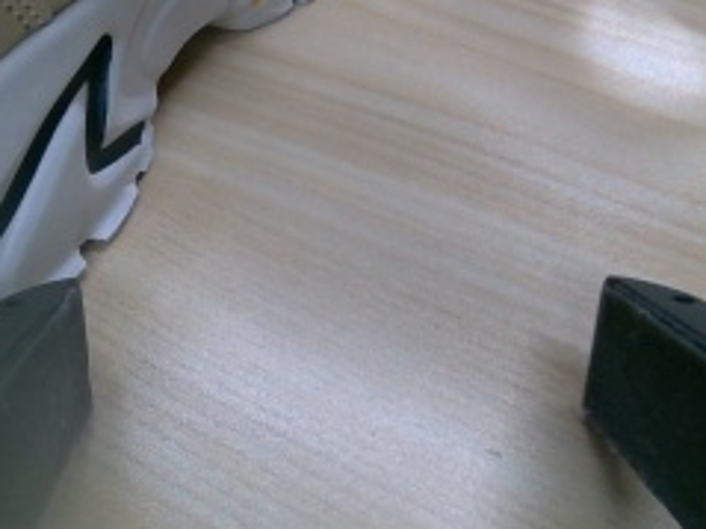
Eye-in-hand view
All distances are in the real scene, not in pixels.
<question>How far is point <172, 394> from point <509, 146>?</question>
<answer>roughly 81mm</answer>
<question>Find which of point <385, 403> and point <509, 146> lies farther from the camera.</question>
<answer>point <509, 146></answer>
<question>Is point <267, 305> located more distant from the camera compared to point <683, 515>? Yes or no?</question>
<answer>yes</answer>
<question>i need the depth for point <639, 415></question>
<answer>roughly 83mm</answer>
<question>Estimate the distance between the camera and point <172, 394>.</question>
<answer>roughly 104mm</answer>
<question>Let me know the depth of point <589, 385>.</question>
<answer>roughly 100mm</answer>
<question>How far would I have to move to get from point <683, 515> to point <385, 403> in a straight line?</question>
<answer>roughly 44mm</answer>
